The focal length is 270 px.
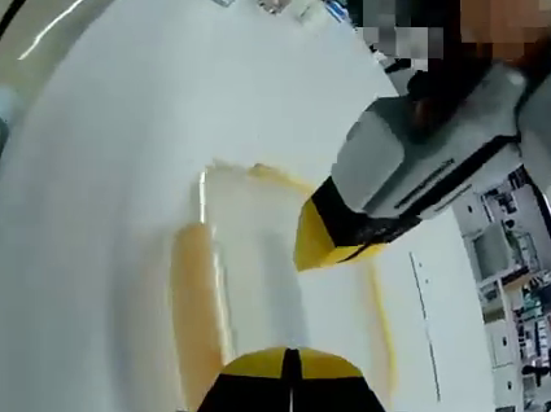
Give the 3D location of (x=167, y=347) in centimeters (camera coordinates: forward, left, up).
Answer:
(13.7, 6.5, -8.2)

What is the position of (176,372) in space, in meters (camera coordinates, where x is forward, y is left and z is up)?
(0.132, 0.060, -0.096)

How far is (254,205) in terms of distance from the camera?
0.232 metres

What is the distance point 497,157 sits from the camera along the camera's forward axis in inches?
3.48

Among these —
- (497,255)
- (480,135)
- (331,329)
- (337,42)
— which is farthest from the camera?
(497,255)

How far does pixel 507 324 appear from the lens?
4.831 feet

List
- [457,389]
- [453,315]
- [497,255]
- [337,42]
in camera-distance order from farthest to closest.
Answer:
[497,255], [337,42], [453,315], [457,389]

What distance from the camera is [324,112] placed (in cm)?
43.2

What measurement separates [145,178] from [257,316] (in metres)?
0.126

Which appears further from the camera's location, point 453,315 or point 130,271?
point 453,315

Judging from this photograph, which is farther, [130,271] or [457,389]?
[457,389]

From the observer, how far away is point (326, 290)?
0.768 ft

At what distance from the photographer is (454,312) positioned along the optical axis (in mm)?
423

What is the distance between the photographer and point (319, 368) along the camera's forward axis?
0.273 ft

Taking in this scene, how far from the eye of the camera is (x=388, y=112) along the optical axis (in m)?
0.080

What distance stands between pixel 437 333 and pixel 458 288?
0.760 feet

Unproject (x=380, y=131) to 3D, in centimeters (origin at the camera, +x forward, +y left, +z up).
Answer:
(8.0, -3.3, 2.4)

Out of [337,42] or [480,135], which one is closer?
[480,135]

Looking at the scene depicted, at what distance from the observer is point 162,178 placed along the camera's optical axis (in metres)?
0.193

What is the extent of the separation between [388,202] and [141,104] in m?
0.218

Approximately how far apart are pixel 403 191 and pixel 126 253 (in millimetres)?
154

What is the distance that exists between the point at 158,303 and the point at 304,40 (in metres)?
0.661

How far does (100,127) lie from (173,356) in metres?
0.172
